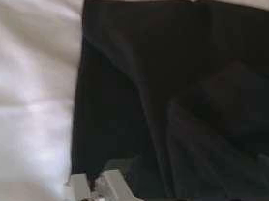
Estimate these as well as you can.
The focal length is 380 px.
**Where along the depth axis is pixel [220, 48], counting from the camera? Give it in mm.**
Around 364 millimeters

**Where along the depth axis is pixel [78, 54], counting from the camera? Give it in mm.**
Around 370 millimeters

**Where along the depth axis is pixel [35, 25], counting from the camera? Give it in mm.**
Around 411 millimeters

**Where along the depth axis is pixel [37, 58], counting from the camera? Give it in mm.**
Around 361 millimeters

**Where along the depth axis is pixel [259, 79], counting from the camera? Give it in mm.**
Around 315 millimeters

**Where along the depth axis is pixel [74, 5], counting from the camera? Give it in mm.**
Around 457 millimeters

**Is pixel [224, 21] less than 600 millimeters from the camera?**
Yes

